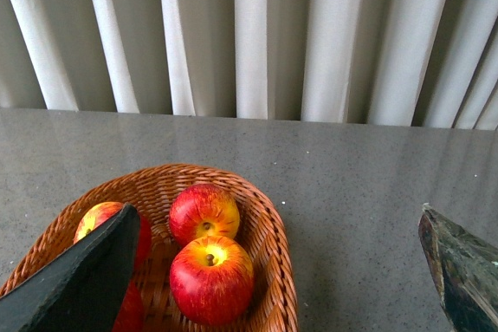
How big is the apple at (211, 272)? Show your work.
Physical span ≈ 7.1 cm
Endpoints: (211, 236), (211, 325)
Apparent span = 325 - 236 = 89 px
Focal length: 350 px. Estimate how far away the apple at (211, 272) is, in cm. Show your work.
Distance = focal length · physical span / apparent span = 350 · 7.1 / 89 = 27.9 cm
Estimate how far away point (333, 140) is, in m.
0.622
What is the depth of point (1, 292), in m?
0.282
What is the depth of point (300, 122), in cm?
68.4
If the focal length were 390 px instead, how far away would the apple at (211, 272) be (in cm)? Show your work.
Distance = focal length · physical span / apparent span = 390 · 7.1 / 89 = 31.1 cm
